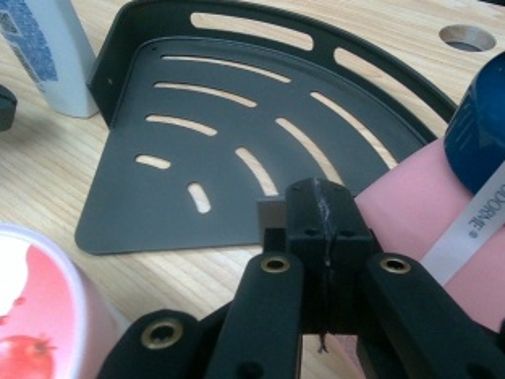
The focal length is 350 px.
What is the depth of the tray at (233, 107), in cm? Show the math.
Physical span ≈ 21.9 cm
Edges: (109, 127), (424, 127)
Span in the image = 424 − 109 = 315 px
Depth = focal length × physical span / span in the image = 350 × 21.9 / 315 = 24.3 cm
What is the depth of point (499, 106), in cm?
8.5
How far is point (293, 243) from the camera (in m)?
0.080
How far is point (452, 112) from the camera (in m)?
0.204
